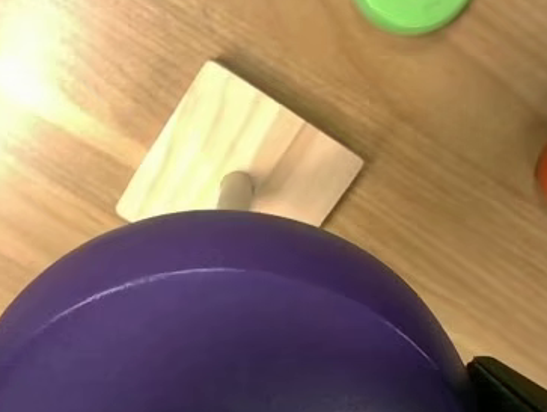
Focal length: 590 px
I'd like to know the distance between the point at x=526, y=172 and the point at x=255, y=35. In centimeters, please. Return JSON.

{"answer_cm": 14.4}

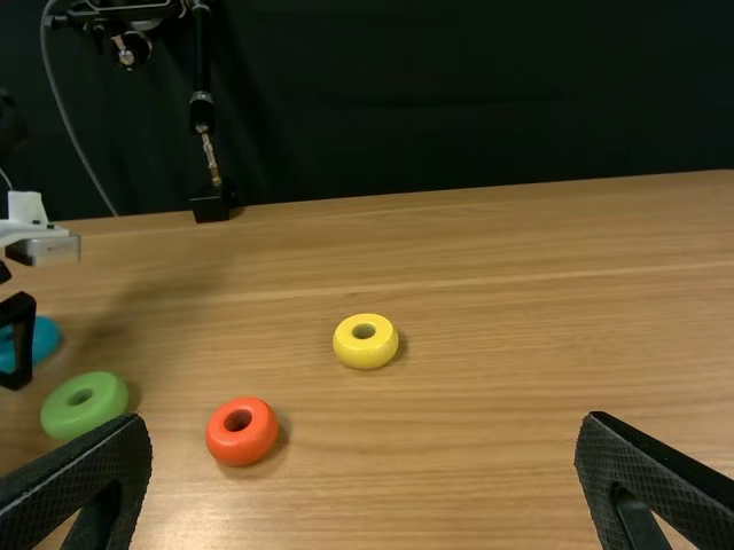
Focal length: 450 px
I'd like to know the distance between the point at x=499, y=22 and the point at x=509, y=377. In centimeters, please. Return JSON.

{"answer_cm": 50.1}

